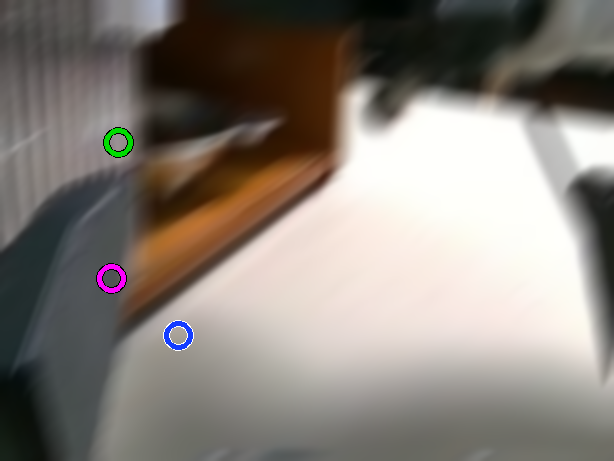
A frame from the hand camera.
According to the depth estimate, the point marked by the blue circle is 0.333 m from the camera.
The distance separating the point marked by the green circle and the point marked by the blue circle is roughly 0.085 m.
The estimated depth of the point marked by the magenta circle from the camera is 0.096 m.
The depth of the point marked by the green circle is 0.309 m.
